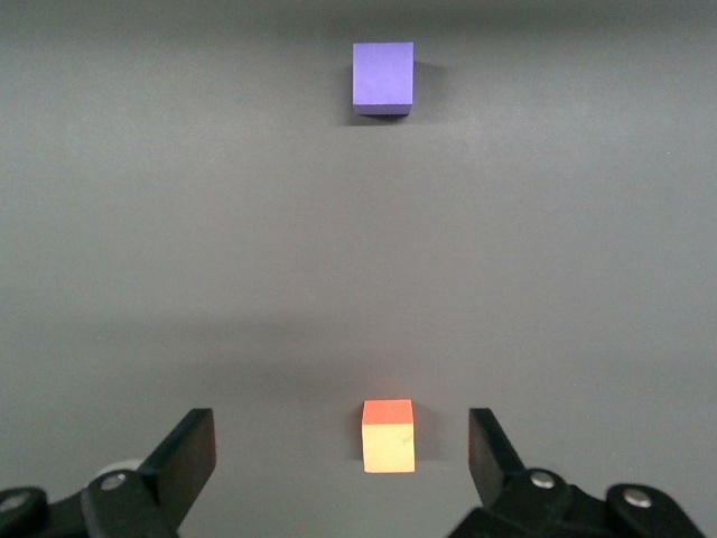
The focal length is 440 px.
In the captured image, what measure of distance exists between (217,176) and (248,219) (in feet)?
0.20

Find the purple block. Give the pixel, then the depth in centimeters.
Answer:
[383,77], 45.0 centimeters

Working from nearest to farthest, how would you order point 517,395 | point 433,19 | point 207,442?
1. point 207,442
2. point 433,19
3. point 517,395

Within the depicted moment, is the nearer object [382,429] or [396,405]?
[382,429]

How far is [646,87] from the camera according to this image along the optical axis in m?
0.48

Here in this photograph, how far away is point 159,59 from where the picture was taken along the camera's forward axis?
503 mm

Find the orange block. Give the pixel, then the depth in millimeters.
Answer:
(388,437), 496 millimeters

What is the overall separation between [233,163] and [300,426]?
1.132 feet

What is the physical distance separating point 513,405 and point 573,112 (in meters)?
0.36

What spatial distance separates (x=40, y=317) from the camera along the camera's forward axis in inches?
22.24

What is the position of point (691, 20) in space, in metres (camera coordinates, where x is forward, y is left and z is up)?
(0.465, -0.356, 0.269)

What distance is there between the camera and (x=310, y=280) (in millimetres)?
535

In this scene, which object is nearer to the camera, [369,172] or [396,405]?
[369,172]

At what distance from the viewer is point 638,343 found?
1.720ft

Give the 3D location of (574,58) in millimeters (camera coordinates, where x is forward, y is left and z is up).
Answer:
(477, -236, 235)

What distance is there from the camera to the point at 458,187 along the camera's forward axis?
0.51 m

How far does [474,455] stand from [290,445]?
0.48 meters

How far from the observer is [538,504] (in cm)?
9.6

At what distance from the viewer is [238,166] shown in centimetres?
51.8
